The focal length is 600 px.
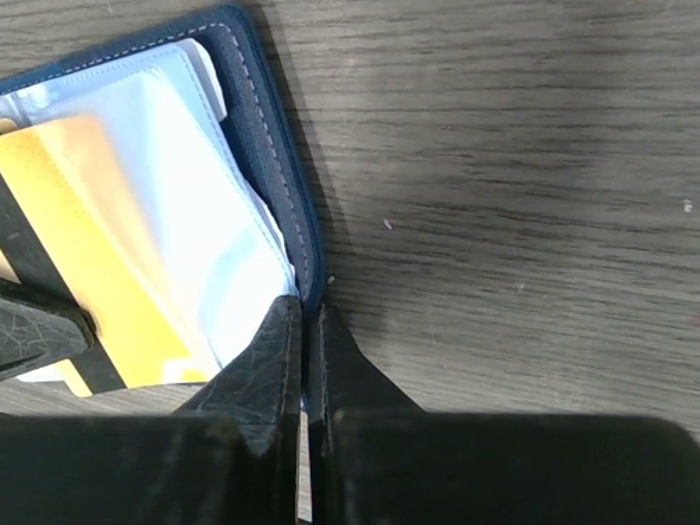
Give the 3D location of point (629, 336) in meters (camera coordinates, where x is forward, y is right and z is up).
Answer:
(0.124, 0.056, -0.015)

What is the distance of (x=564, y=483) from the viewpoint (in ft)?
0.11

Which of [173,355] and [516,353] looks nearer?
[516,353]

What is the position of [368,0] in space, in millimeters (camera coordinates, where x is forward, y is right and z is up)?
(108, 3, 47)

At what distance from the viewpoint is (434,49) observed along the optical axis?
10.8 centimetres

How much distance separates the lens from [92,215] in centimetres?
15.4

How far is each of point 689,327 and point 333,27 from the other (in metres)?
0.09

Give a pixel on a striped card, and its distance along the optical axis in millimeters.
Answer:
(54,234), 160 millimeters

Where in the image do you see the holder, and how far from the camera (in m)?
(263,123), 0.125 m

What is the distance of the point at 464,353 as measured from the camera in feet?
0.47

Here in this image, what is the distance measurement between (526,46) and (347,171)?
4.4cm

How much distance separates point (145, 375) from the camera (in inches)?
7.18

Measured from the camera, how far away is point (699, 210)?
0.11 meters

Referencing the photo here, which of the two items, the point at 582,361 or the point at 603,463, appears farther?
the point at 582,361

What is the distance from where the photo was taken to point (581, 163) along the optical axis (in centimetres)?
10.9

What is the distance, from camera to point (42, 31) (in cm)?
14.2

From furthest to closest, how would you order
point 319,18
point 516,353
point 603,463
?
point 516,353 > point 319,18 > point 603,463

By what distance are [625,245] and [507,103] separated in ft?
0.11

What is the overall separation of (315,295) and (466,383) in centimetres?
4.3
